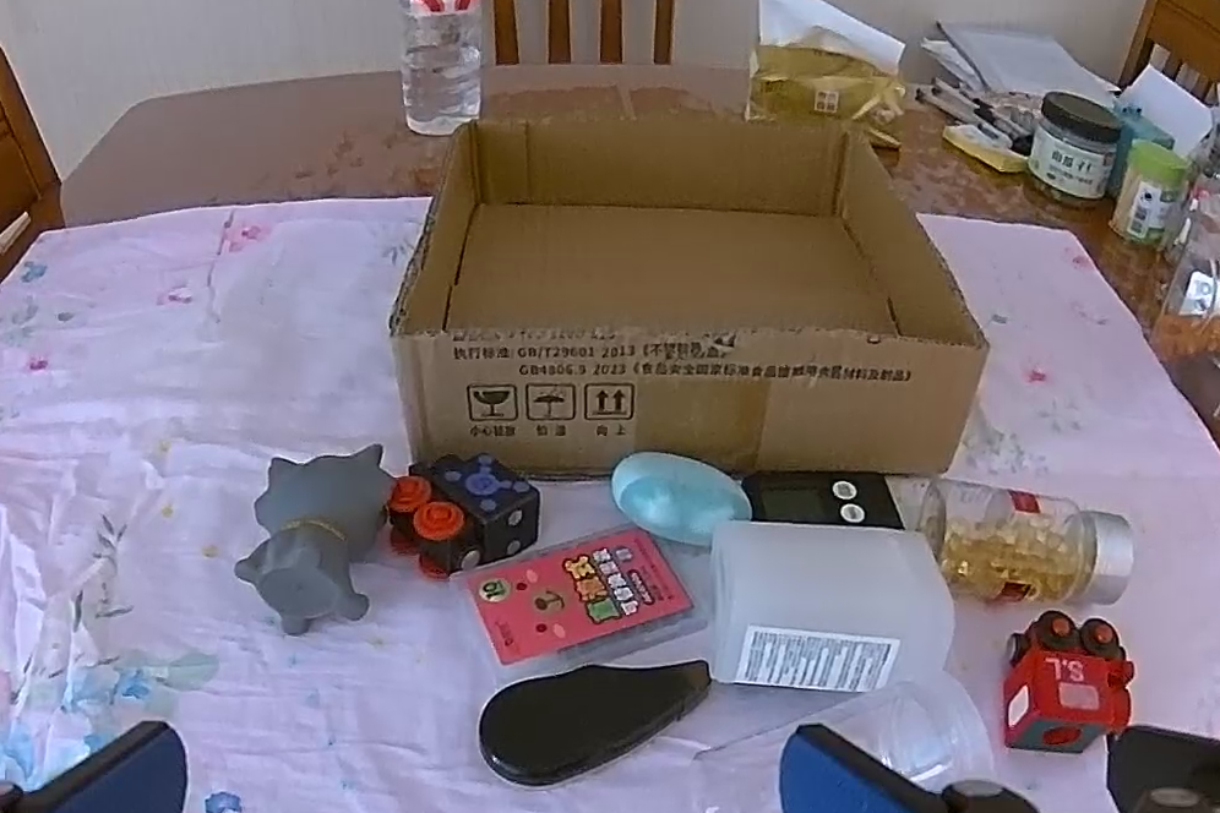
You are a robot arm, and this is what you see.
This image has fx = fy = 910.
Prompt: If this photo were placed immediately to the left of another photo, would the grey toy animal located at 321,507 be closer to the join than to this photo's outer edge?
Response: No

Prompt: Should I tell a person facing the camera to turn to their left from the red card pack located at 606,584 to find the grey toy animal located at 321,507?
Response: No

